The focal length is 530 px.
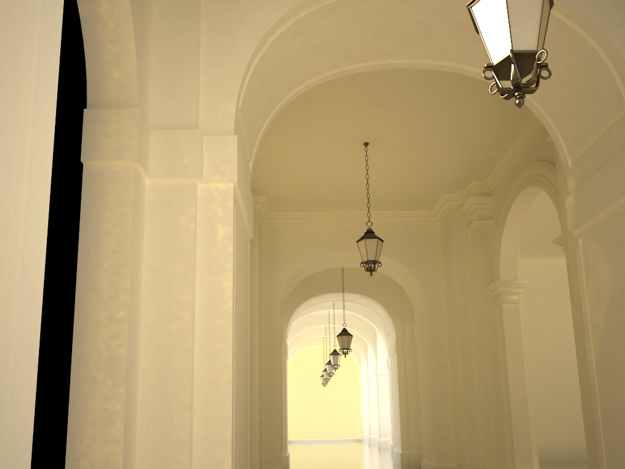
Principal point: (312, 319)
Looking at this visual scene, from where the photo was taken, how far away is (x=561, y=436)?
16973mm

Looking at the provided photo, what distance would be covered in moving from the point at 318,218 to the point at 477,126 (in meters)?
4.84

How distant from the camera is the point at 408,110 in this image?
8901mm

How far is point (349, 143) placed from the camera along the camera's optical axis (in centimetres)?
994

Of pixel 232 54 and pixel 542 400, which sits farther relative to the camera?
pixel 542 400

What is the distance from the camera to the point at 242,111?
4964 millimetres

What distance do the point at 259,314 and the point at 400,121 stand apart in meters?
5.28

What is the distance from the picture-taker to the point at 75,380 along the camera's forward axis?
3.81m

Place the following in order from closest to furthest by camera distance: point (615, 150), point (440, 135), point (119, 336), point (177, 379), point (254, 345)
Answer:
point (119, 336) → point (177, 379) → point (615, 150) → point (440, 135) → point (254, 345)

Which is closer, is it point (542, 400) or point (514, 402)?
point (514, 402)

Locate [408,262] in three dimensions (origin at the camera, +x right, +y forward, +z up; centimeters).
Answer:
(237, 1325, 143)

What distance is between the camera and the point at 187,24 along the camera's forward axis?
15.3 ft

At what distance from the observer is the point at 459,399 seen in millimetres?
12013

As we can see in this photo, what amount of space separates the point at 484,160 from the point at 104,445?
9.46 metres

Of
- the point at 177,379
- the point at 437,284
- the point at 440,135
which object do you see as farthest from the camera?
the point at 437,284

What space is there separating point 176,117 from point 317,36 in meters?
1.91

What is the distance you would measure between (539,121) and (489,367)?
15.6ft

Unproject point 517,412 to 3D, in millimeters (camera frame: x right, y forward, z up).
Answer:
(4037, 10536, -1826)

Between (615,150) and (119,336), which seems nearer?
(119,336)

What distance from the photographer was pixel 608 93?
509 centimetres

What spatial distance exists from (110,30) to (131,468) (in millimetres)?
3331

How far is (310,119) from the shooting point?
9.12 metres

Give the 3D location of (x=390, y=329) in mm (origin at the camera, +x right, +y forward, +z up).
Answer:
(2658, 18258, -329)
